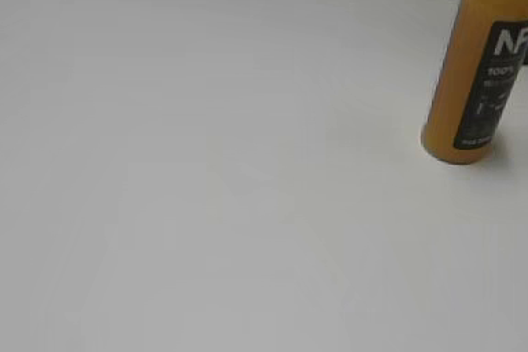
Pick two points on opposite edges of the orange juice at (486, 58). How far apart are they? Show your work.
True size ≈ 4.5 cm
Opposite edges: (449, 44), (517, 70)
Apparent size = √((517 − 449)² + (70 − 44)²) = 73 px
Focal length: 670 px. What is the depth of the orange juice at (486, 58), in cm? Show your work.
Depth = focal length × true size / apparent size = 670 × 4.5 / 73 = 41.3 cm
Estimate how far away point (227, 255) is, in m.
0.42
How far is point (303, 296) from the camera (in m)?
0.40
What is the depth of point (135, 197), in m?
0.45
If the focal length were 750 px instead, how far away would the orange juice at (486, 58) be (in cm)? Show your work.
Depth = focal length × true size / apparent size = 750 × 4.5 / 73 = 46.2 cm
